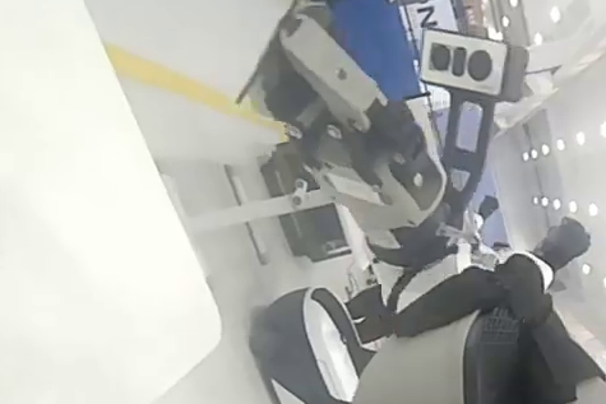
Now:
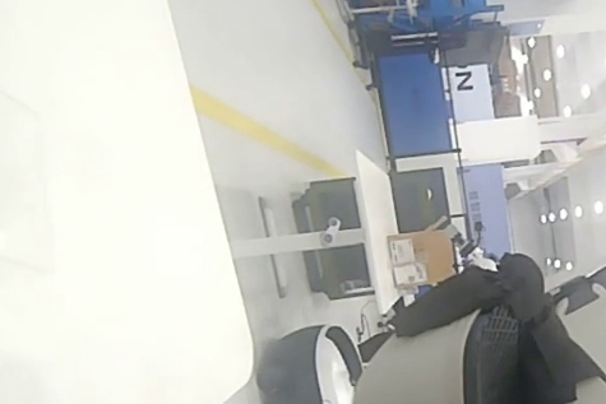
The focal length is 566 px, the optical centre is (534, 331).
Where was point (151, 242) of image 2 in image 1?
[97, 225]
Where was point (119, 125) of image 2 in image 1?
[45, 116]
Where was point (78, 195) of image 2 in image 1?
[15, 189]
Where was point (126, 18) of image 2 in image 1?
[35, 8]
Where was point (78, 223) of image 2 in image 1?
[20, 215]
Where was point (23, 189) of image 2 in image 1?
out of view
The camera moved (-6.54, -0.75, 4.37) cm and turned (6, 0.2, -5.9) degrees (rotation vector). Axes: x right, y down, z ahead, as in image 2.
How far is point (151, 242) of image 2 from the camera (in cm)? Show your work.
Match in image 1: (97, 225)
Lens distortion: small
Without the rotation = (97, 225) rotated by (-6, -0.2, 5.9) degrees = (112, 242)
Shift in x = 112 - 151 = -39 px
Pixels from centre = 112 - 534 = -422 px
Depth = (focal length · move right - pixels from centre · move ahead) / shift = (566 · (-6.54) - (-422) · 4.37) / (-39) = (-3701.64 - (-1844.14)) / (-39) = -1857.5 / (-39) = 47.6 cm
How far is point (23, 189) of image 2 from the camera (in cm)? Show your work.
Match in image 1: out of view, so can't triangulate
Depth ≈ 35.1 cm
